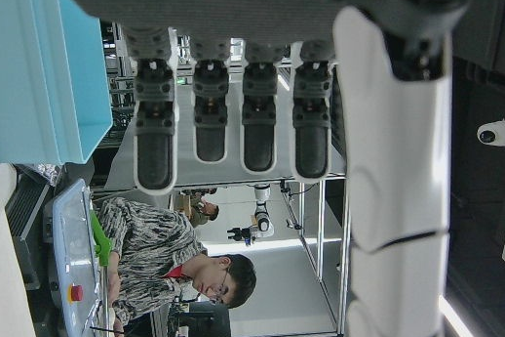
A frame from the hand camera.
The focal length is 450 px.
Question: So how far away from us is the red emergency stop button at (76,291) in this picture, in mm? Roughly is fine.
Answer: 825 millimeters

